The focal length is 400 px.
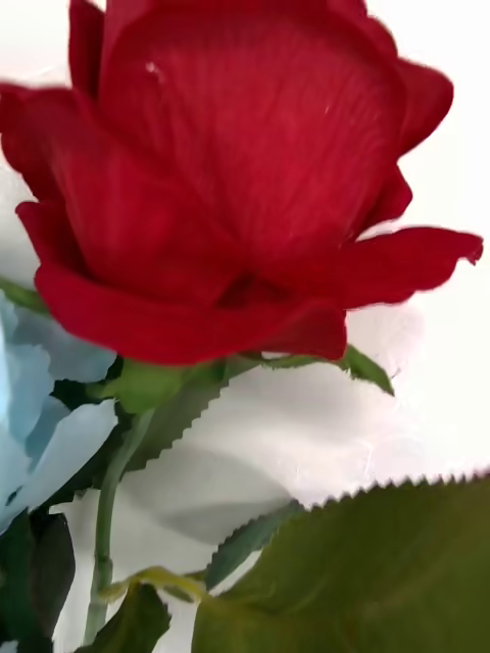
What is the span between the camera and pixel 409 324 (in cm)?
12.2

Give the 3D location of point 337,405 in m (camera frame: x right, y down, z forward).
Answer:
(0.030, 0.024, 0.125)

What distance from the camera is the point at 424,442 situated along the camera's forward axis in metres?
0.128

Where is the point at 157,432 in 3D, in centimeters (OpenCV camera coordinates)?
(-2.5, 3.2, 12.2)

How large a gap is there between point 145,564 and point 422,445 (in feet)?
0.316

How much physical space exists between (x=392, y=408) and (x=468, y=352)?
1.13 inches

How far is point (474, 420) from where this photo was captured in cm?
12.6

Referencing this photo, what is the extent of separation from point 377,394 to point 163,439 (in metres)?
0.068

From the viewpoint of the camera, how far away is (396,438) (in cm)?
12.7

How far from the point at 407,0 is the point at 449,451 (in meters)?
0.132

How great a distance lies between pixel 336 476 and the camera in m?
0.128

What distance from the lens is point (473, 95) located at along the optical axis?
115mm

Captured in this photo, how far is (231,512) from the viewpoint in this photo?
0.127 metres

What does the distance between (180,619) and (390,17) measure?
0.633 ft

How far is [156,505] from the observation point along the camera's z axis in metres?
0.125

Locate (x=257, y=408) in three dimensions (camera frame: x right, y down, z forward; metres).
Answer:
(0.006, 0.025, 0.123)

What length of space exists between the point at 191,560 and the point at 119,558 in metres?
0.023

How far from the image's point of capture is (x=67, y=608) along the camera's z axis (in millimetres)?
127
